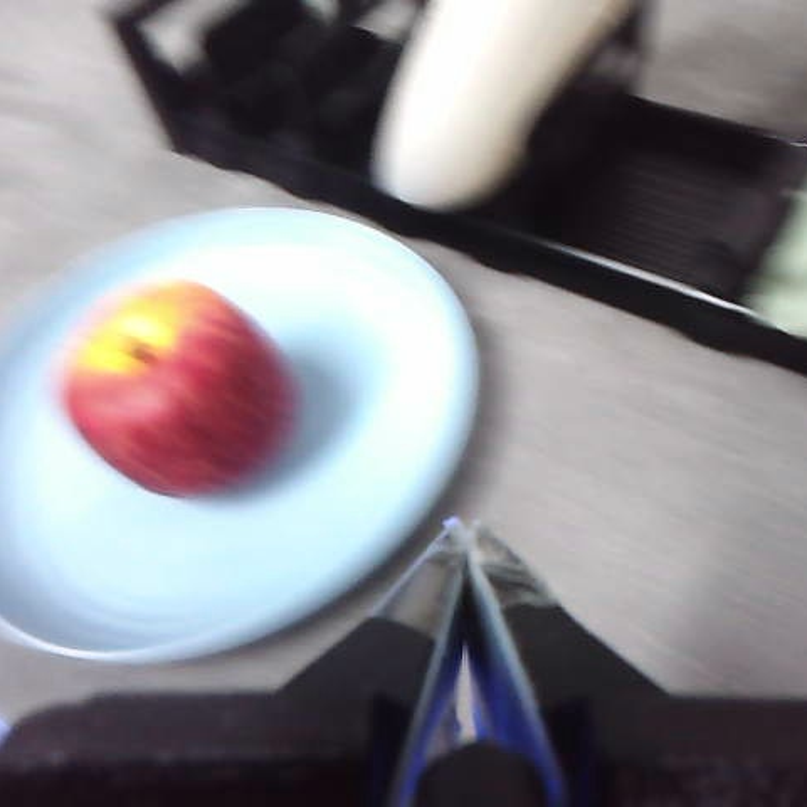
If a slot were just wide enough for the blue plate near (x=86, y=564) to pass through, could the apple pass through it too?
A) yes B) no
A

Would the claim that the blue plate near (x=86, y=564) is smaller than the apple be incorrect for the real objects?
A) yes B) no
A

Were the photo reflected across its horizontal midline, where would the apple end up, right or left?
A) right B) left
B

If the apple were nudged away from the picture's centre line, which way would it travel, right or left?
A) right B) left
B

